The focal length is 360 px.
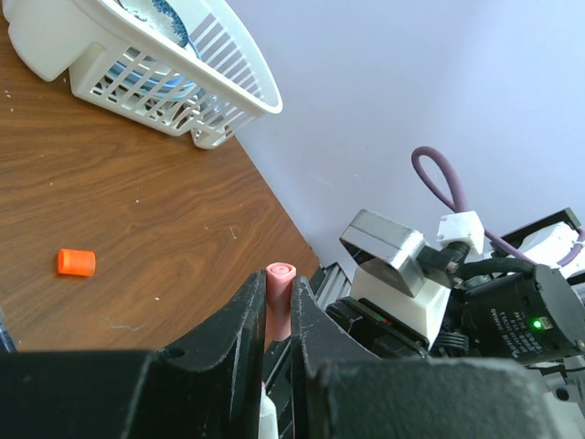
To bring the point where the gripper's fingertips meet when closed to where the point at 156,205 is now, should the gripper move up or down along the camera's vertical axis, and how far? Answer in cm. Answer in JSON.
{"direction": "up", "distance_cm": 4.9}

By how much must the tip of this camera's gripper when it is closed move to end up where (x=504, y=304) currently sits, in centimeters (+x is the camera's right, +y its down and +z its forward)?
(13.7, 2.7, 7.3)

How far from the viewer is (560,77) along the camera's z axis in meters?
0.63

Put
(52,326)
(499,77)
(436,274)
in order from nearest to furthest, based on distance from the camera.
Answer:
(436,274)
(52,326)
(499,77)

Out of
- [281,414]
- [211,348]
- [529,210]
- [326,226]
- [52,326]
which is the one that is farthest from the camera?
[326,226]

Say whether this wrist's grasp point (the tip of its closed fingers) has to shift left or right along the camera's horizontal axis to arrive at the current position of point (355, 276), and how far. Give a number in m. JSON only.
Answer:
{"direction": "right", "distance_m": 0.045}

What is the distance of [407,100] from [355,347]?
0.74 m

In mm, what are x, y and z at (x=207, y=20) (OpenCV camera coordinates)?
(-182, -405, 709)

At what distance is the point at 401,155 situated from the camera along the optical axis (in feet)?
2.51

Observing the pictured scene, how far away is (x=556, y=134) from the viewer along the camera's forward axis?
2.168 feet

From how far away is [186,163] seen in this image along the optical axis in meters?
0.61

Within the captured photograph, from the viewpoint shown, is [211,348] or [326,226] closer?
[211,348]

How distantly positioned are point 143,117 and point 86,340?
33.6cm

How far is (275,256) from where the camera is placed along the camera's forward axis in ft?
2.29

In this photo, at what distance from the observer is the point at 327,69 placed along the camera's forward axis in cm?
76.6

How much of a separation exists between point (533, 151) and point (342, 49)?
0.43 metres

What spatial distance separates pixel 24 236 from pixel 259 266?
360 mm

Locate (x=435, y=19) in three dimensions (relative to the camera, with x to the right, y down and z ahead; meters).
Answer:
(0.262, -0.387, 0.673)

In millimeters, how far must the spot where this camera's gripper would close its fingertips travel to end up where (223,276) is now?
417

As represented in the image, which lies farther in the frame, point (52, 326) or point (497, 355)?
point (52, 326)

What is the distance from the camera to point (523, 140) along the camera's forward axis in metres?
0.68

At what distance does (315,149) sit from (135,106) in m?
0.42

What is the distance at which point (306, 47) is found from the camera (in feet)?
2.52

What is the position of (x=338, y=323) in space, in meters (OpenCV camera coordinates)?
(0.023, 0.059, 0.207)

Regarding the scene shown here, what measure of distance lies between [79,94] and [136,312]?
0.989 ft

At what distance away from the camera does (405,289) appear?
0.19 metres

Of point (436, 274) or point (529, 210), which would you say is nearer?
point (436, 274)
